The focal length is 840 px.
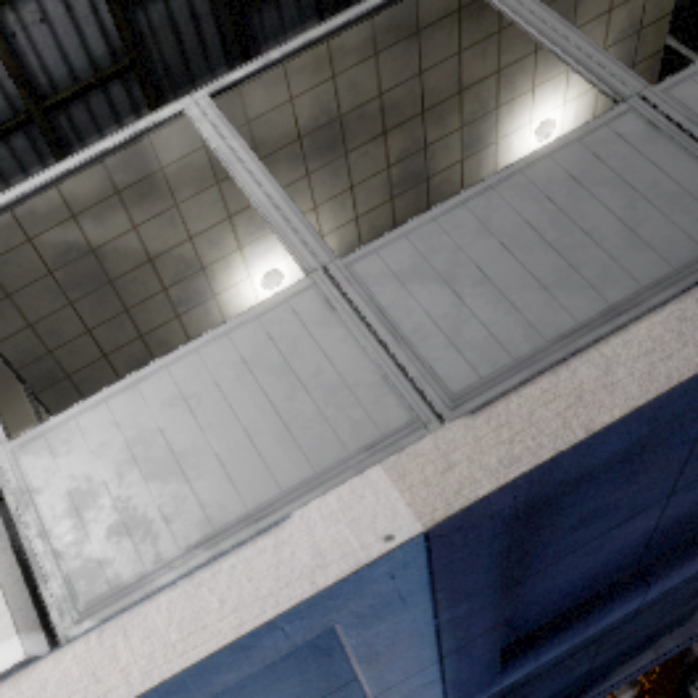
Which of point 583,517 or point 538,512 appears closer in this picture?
point 538,512

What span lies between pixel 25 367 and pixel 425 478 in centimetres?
379

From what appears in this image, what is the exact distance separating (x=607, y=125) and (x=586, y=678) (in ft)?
23.5

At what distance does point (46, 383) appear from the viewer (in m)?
6.51

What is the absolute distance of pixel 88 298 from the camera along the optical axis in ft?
20.3

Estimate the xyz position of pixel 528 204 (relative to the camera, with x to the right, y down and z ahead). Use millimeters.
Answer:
(918, -719, 4706)

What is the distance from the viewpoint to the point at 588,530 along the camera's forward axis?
5.47m

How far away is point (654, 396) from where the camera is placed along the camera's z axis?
3.89 meters

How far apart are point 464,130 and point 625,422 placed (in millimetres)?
3825

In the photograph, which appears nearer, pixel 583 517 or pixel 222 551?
pixel 222 551

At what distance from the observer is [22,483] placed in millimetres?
4078

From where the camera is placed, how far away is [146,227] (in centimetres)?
605

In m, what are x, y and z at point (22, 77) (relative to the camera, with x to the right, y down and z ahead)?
(-2.66, -2.13, 6.98)

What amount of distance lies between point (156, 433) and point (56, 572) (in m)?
0.84

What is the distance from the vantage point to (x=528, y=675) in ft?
23.3

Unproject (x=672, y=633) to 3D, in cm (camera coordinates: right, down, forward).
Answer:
(397, 357, 1039)

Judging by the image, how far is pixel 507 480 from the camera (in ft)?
12.2

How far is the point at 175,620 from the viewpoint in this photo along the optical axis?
3.52m

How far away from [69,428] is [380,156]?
11.8 ft

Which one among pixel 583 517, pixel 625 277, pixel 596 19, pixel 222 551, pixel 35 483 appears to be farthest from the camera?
pixel 596 19

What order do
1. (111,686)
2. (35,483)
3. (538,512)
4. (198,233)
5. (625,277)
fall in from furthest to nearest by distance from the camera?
(198,233), (538,512), (625,277), (35,483), (111,686)

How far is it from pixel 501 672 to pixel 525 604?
0.91 m

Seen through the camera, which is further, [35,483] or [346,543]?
[35,483]
